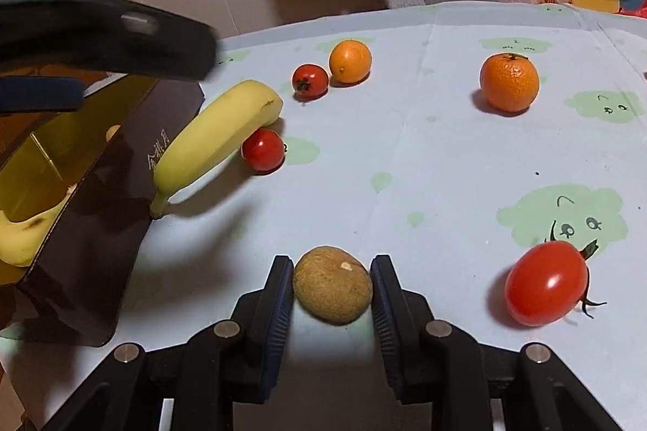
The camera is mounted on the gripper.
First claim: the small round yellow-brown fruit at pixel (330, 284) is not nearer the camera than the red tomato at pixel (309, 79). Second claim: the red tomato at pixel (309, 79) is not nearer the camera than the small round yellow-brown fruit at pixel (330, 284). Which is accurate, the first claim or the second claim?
the second claim

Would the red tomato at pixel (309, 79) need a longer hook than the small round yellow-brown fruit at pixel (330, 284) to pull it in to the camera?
yes

